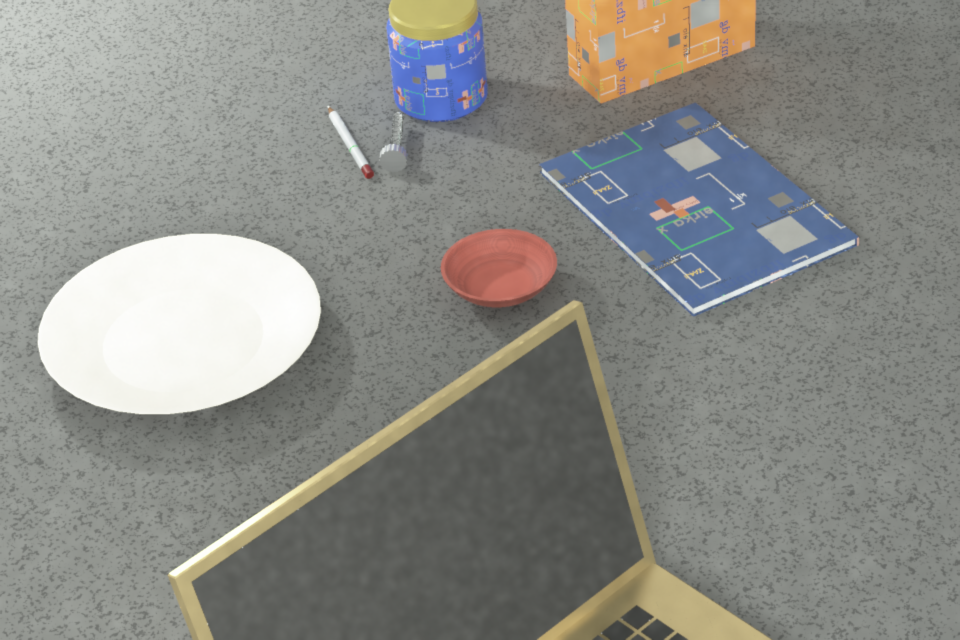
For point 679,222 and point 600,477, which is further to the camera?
point 679,222

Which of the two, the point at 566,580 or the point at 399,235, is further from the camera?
the point at 399,235

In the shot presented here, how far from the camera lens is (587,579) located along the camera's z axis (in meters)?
1.638

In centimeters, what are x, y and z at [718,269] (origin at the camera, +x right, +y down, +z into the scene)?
(19.2, -4.1, 193.1)

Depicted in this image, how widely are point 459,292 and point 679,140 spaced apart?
28.4 centimetres

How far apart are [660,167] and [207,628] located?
753mm

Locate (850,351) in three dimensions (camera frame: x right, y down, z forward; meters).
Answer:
(0.286, 0.024, 1.856)

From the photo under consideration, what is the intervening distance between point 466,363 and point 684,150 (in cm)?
31.7

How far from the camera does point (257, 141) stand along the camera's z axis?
2.129 metres

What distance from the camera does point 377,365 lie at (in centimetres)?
188.1

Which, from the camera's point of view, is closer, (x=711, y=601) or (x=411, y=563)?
(x=411, y=563)

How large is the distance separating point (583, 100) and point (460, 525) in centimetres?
68.5

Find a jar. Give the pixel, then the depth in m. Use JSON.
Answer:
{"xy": [437, 58], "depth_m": 2.084}

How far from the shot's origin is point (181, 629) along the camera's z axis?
167.5cm

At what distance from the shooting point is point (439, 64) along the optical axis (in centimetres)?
208.8

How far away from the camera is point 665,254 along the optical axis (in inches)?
76.78

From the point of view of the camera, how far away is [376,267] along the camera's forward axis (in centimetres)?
197.7

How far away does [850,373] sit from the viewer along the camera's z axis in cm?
183.6

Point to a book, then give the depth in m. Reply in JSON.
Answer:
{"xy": [697, 208], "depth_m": 1.995}
